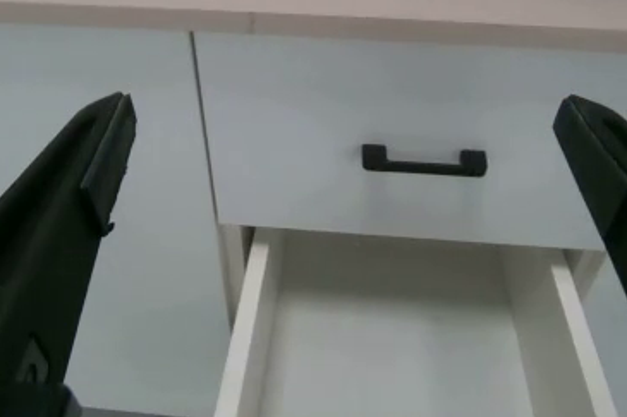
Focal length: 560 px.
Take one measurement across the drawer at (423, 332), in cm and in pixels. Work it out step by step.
Physical size ~ 32.8 cm
Endpoints: (235, 328), (590, 337)
Size in pixels = sqrt((590 - 235)**2 + (337 - 328)**2) = 355 px
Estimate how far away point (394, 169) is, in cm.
46.2
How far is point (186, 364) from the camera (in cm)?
72.7
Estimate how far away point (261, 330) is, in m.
0.57
